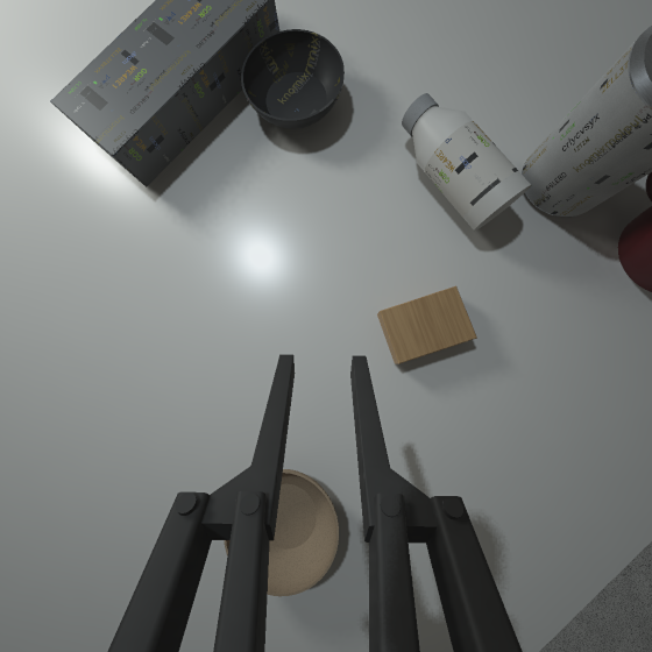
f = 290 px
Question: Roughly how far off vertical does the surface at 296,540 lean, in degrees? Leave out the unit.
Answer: 88

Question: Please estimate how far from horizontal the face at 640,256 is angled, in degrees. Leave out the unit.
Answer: 82

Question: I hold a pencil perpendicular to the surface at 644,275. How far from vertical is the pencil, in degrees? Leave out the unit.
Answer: 80

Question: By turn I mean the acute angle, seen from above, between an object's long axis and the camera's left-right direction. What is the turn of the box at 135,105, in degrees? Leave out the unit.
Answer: 49

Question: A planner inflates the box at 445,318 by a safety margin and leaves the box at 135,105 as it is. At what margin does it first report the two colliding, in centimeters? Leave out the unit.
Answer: 25

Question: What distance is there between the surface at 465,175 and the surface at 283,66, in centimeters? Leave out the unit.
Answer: 22

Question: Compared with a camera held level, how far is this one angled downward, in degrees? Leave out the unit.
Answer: 82

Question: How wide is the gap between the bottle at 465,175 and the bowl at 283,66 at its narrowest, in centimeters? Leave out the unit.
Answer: 6

